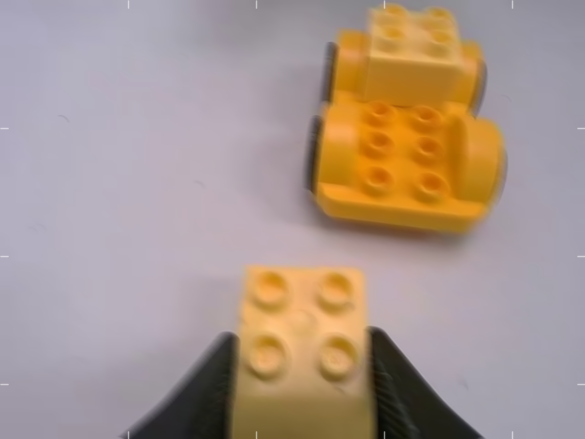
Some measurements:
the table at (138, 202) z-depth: 0.13 metres
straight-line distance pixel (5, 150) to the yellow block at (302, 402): 0.16 metres
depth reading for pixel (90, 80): 0.18 metres
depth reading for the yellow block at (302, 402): 0.08 metres
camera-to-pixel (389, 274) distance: 0.12 metres
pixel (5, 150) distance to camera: 0.15 metres
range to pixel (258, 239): 0.13 metres
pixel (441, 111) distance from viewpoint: 0.13 metres
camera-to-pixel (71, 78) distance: 0.18 metres
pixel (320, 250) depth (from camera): 0.12 metres
